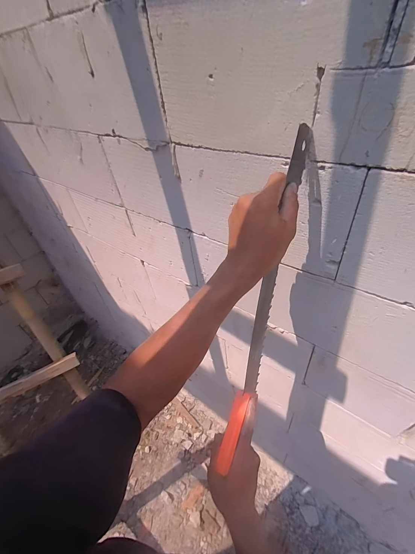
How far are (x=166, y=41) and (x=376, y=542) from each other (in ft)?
5.335

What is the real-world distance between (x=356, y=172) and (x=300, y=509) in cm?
136.6

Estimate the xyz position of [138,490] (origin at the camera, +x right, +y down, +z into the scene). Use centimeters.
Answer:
(-32.3, 100.6, 120.7)

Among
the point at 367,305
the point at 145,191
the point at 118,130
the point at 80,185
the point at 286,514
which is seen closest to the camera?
the point at 367,305

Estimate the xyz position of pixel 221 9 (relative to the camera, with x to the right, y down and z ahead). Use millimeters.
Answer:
(17, -326, 313)

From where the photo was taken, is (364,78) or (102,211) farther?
(102,211)

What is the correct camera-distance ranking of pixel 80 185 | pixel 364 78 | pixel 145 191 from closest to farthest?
pixel 364 78, pixel 145 191, pixel 80 185

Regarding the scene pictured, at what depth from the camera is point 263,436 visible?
1263 mm

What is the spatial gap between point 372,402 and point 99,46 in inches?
35.18

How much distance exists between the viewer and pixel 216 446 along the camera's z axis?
0.423m

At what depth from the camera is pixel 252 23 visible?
30.3 centimetres

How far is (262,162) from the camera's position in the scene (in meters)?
0.404

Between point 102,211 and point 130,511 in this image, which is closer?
point 102,211

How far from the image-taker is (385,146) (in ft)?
0.971

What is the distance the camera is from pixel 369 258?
0.385m

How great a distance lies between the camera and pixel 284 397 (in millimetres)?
847

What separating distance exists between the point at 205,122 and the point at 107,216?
53.2 cm

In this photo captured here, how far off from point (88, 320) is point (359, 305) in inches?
74.01

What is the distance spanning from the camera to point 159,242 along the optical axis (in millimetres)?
742

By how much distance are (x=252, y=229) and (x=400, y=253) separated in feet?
0.737

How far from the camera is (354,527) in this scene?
1.009m

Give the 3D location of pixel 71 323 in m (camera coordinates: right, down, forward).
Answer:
(-1.078, 0.367, 2.029)

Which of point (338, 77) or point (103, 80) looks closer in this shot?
point (338, 77)
